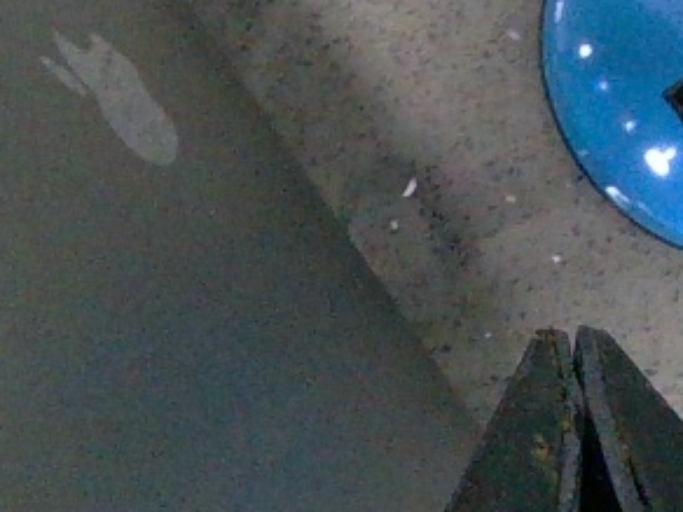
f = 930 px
**Question:** What distance is the spot at 590,94 from the camera at? A rough figure will do.
**Answer:** 12 in

**Question:** distance camera the spot at 363,223
A rough figure will do.
**Answer:** 11 in

**Question:** How much is the distance from the spot at 590,94 to the spot at 242,111? A rough figure will do.
**Answer:** 5 in

